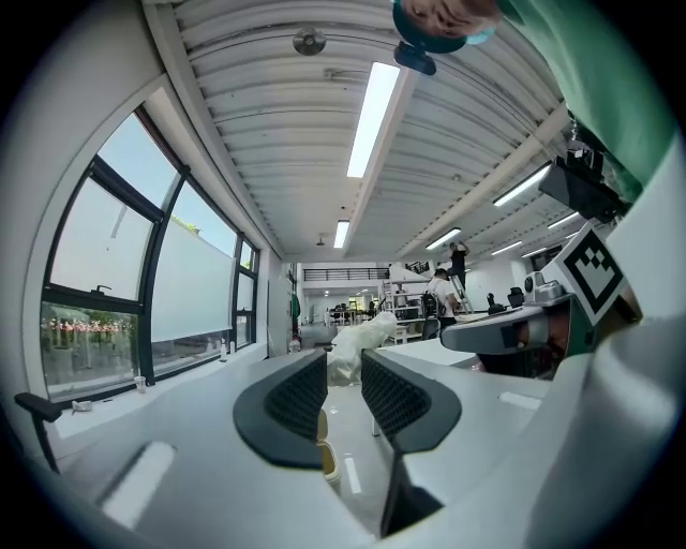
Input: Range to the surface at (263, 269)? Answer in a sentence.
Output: In camera coordinates, the surface at (263, 269) has a depth of 3565 mm.
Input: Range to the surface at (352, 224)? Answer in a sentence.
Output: In camera coordinates, the surface at (352, 224) has a depth of 3036 mm.
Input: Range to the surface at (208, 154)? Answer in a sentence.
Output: In camera coordinates, the surface at (208, 154) has a depth of 1196 mm.
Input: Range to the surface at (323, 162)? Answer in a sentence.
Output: In camera coordinates, the surface at (323, 162) has a depth of 1802 mm.
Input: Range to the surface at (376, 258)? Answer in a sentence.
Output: In camera coordinates, the surface at (376, 258) has a depth of 4990 mm.
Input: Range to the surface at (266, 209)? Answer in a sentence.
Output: In camera coordinates, the surface at (266, 209) has a depth of 2674 mm.
